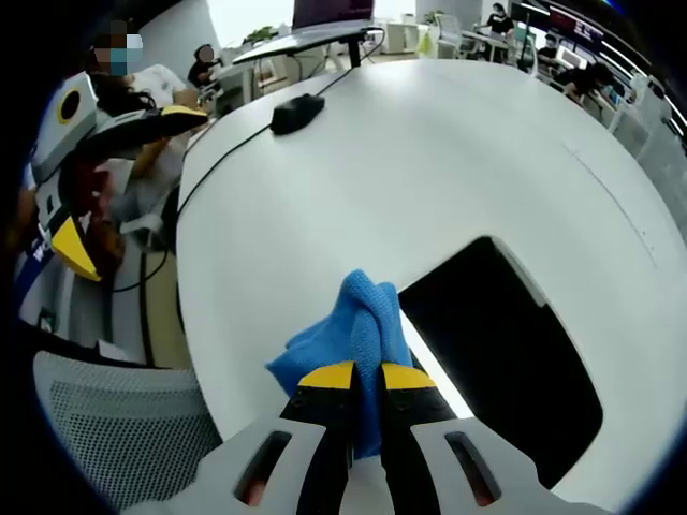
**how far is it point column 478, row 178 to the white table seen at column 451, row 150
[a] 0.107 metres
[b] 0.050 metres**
b

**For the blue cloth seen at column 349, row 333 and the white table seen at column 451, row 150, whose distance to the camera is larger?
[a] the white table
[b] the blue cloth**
a

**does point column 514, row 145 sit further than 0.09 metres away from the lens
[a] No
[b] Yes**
b

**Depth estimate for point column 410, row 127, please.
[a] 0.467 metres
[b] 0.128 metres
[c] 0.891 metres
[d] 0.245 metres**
d

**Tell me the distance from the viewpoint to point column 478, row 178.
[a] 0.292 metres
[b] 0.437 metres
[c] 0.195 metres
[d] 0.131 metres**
c

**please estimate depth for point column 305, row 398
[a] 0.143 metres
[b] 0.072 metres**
b

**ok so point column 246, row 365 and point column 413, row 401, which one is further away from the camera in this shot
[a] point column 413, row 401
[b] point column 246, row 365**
b

